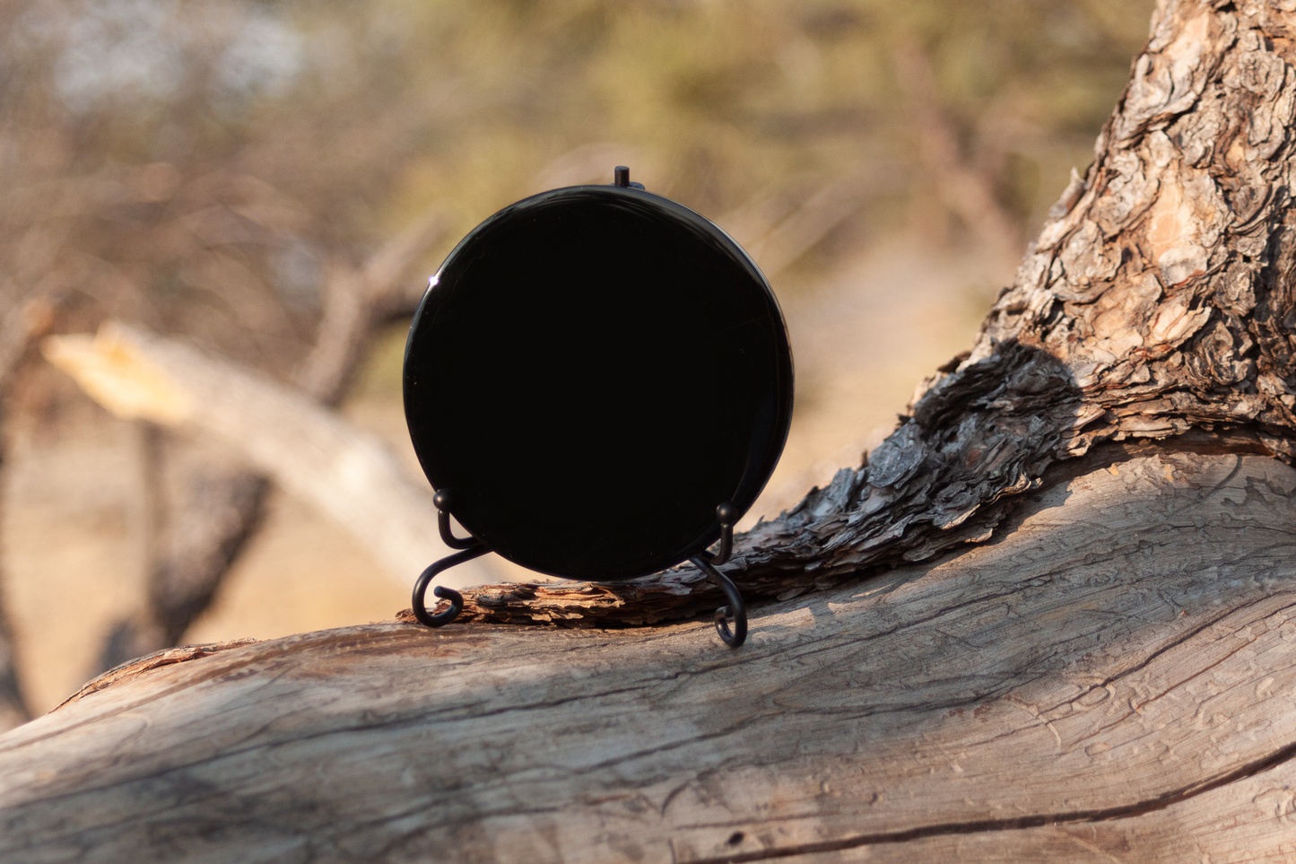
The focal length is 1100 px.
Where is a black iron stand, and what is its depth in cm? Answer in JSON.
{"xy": [481, 549], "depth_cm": 45.3}
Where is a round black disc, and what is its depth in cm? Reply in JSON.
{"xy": [599, 381], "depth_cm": 42.9}
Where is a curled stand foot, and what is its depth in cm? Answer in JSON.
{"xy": [727, 610], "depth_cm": 43.0}
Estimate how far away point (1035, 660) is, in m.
0.419
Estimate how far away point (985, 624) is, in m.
0.432
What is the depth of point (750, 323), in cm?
42.1
